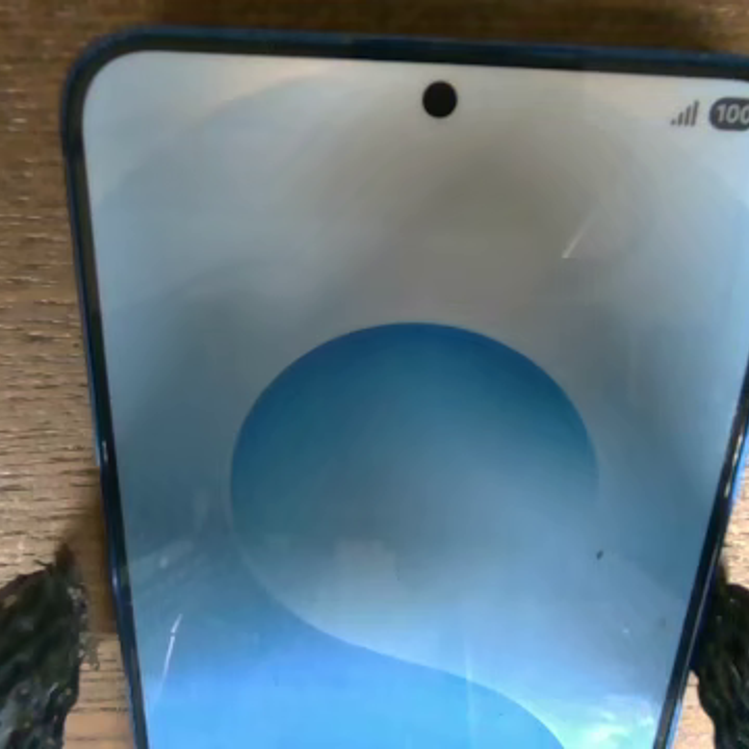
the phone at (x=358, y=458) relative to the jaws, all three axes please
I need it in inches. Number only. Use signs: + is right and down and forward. [-0.2, -1.1, -0.1]
